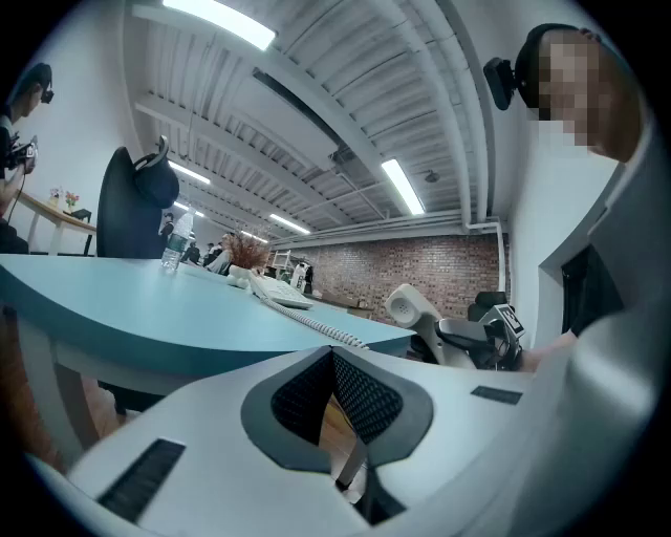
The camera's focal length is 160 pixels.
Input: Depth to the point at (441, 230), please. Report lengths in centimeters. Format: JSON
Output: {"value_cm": 268.2}
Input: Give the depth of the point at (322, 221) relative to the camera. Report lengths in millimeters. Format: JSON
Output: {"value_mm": 4533}
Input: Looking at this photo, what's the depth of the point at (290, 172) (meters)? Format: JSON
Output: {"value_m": 2.847}
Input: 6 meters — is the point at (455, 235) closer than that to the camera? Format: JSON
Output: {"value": true}
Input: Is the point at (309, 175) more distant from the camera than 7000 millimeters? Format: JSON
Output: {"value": false}
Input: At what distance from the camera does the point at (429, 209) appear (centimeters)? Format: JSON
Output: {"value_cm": 295.8}
